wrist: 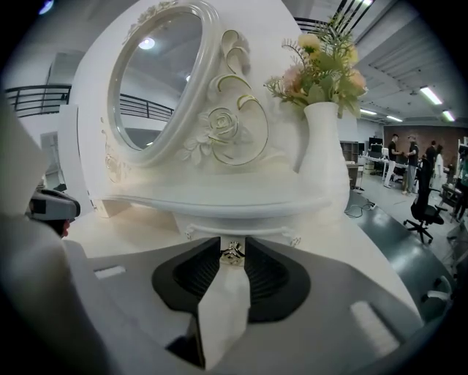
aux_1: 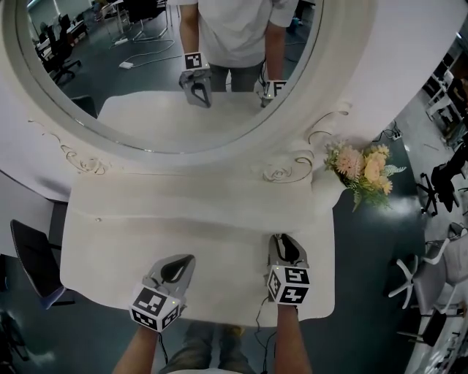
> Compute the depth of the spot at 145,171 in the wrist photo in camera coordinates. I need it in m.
approximately 0.30 metres
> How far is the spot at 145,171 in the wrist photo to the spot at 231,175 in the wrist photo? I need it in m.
approximately 0.28 metres
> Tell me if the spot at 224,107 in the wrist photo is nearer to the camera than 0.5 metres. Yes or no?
yes
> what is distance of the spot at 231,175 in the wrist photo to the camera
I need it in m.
approximately 0.23 metres
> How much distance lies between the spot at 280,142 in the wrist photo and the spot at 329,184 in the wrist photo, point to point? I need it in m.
approximately 0.12 metres
